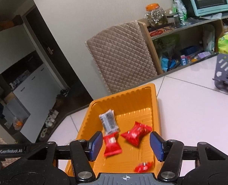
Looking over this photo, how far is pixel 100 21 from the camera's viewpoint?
113.5cm

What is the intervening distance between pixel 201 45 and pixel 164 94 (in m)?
0.997

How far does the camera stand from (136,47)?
1.019 m

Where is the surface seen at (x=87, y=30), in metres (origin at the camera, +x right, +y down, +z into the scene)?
(-0.245, -0.561, 1.183)

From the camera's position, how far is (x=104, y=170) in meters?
0.302

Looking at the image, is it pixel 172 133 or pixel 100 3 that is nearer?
pixel 172 133

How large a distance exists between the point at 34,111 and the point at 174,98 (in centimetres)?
238.0

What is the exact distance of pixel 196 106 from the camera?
32.8cm

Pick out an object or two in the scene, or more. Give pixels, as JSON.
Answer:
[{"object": "clear-wrapped dark snack pack", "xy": [109, 120]}]

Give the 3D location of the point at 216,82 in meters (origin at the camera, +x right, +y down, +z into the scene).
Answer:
(0.312, -0.037, 0.351)

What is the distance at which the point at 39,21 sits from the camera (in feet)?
8.144

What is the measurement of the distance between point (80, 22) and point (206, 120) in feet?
4.016

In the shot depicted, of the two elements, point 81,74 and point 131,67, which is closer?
point 131,67

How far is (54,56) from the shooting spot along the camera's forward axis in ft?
9.553

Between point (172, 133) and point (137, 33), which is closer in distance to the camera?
point (172, 133)

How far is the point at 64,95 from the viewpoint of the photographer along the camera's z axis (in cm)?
295.9

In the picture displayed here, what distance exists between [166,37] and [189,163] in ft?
3.940

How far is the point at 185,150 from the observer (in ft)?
0.258
